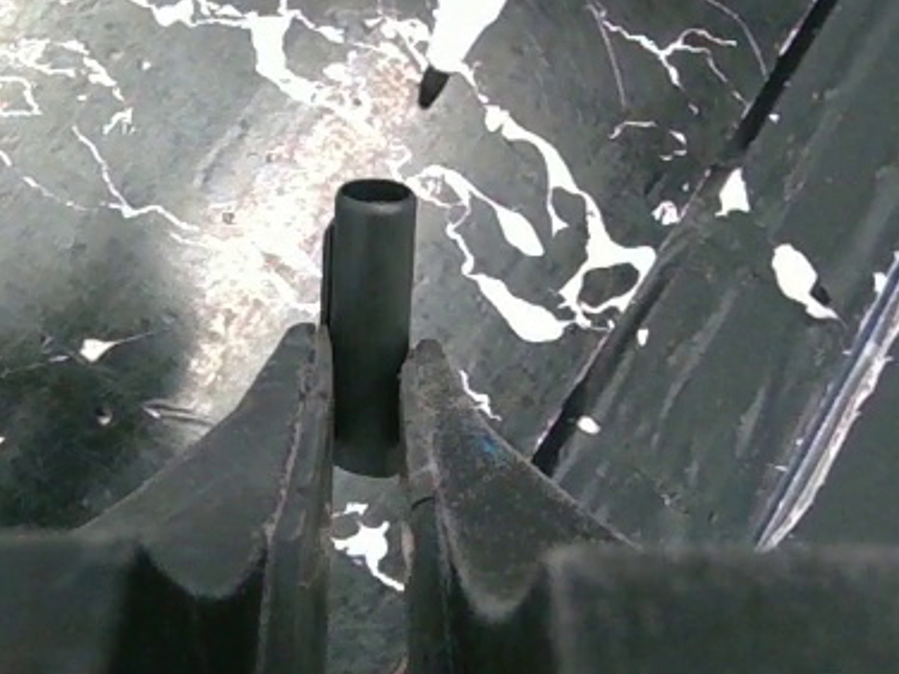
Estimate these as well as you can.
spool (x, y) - Not found
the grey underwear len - Not found
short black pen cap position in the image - (371,283)
